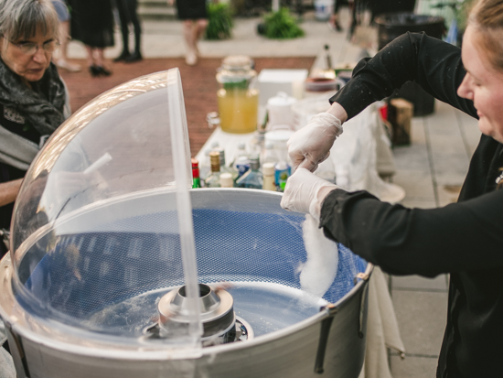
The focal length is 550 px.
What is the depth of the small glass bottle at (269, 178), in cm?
253.7
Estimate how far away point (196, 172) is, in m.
2.336
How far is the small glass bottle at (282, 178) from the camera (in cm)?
254.7
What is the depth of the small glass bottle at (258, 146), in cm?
321.5
